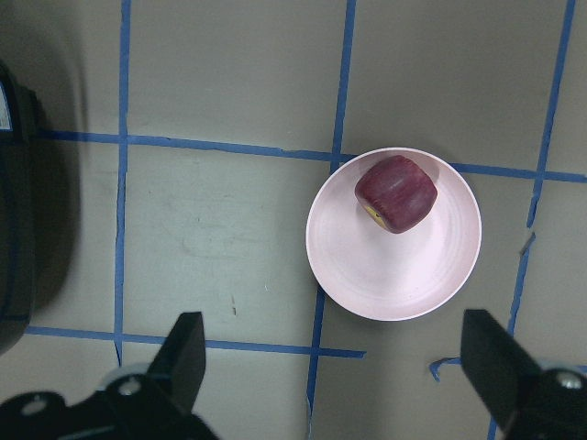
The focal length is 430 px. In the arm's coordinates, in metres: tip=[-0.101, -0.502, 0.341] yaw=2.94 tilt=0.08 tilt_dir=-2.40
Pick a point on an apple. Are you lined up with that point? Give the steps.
Apple: pixel (394, 192)
Spot straight below the gripper: (303, 210)
Error right in the picture ≈ 0.087 m
Error up in the picture ≈ 0.026 m
Picture right, in the arm's axes = (cos(yaw), sin(yaw)) = (cos(2.94), sin(2.94)) = (-0.980, 0.200)
Picture up, in the arm's axes = (-sin(yaw), cos(yaw)) = (-0.200, -0.980)
Move = error right * picture right + error up * picture up = 0.087 * (-0.980, 0.200) + 0.026 * (-0.200, -0.980) = (-0.090, -0.008) m
New position = tip + move = (-0.101, -0.502) + (-0.090, -0.008) = (-0.191, -0.510) m
Distance to move = sqrt((-0.090)^2 + (-0.008)^2) = 0.090 m
Lined up (within 0.02 m)? 0.090 >= 0.02, so no
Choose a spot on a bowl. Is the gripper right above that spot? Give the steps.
Bowl: pixel (383, 275)
Spot straight below the gripper: (303, 210)
Error right in the picture ≈ 0.094 m
Error up in the picture ≈ -0.079 m
Picture right, in the arm's axes = (cos(yaw), sin(yaw)) = (cos(2.94), sin(2.94)) = (-0.980, 0.200)
Picture up, in the arm's axes = (-sin(yaw), cos(yaw)) = (-0.200, -0.980)
Move = error right * picture right + error up * picture up = 0.094 * (-0.980, 0.200) + (-0.079) * (-0.200, -0.980) = (-0.076, 0.096) m
New position = tip + move = (-0.101, -0.502) + (-0.076, 0.096) = (-0.177, -0.406) m
Distance to move = sqrt((-0.076)^2 + 0.096^2) = 0.122 m
Lined up (within 0.02 m)? 0.122 >= 0.02, so no
